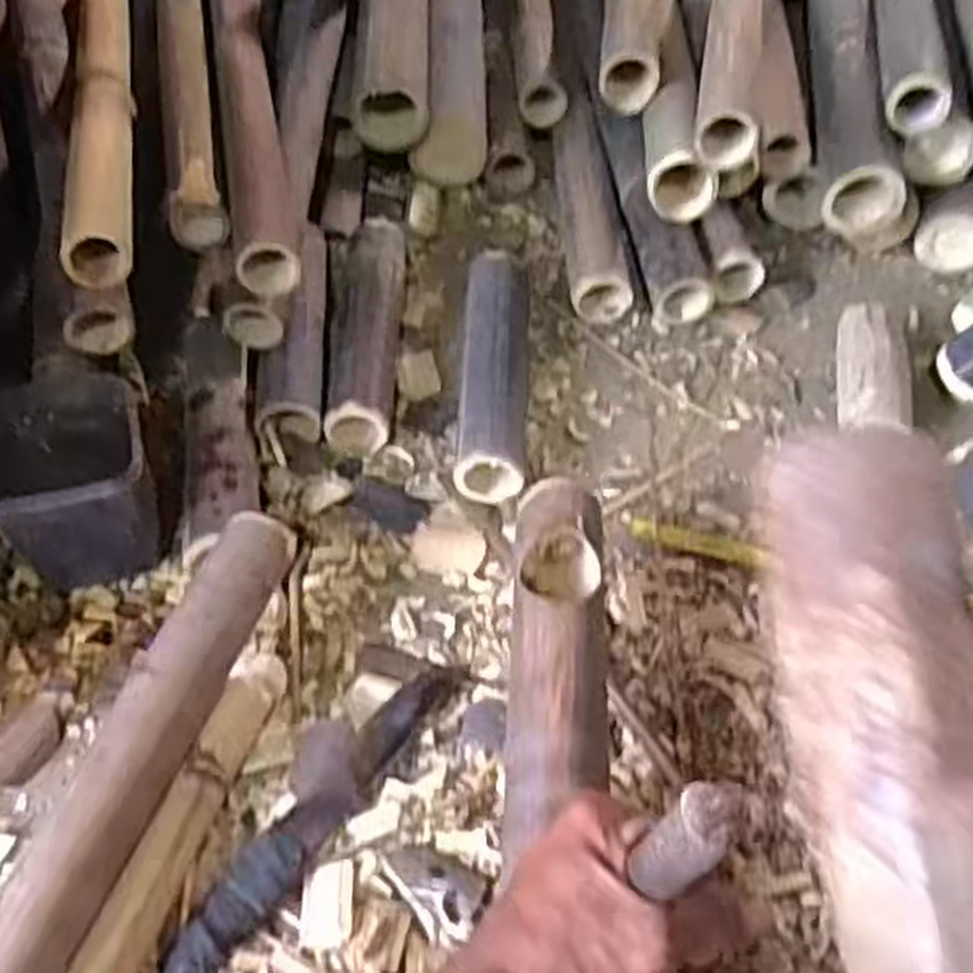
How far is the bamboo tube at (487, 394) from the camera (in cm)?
90.8
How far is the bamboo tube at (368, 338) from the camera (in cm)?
94.1
